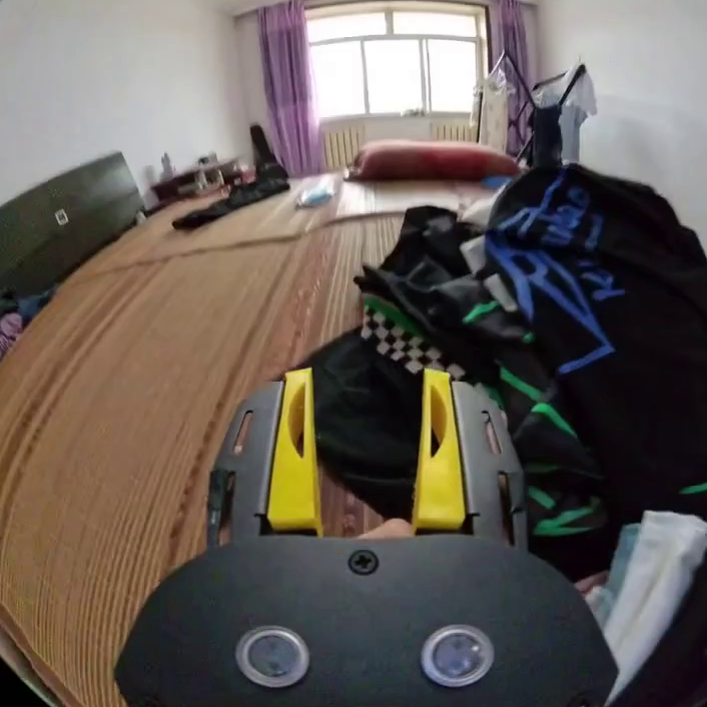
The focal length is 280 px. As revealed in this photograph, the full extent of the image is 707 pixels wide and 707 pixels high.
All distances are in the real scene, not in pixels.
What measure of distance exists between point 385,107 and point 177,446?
6.72 metres

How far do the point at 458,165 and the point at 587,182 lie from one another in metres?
1.25

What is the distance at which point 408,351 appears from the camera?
46.9 cm

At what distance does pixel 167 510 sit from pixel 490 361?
0.58 m

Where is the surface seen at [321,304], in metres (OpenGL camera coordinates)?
(-0.080, 0.121, -0.706)

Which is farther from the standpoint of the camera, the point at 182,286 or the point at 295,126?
the point at 295,126

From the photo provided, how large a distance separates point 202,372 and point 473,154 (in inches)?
71.99

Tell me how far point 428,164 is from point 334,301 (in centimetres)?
130.0

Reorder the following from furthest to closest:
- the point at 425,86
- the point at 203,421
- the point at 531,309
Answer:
the point at 425,86, the point at 203,421, the point at 531,309

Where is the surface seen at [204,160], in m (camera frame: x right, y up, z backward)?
(-2.186, 2.715, -3.202)

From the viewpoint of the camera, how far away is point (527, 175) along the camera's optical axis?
495mm

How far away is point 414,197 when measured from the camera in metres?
1.22

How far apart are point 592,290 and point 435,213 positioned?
2.270ft

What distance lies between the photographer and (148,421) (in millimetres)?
517

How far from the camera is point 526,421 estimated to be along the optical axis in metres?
0.29

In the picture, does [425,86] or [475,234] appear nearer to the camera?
[475,234]

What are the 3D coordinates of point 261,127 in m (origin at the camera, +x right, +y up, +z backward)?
(-2.014, 4.706, -4.686)

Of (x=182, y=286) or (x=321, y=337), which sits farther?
(x=182, y=286)

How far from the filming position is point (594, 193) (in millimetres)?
394

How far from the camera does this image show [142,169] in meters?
2.50

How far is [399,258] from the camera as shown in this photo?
65.4cm

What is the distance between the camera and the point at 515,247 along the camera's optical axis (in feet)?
1.51

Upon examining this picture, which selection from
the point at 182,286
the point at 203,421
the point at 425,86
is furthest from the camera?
the point at 425,86
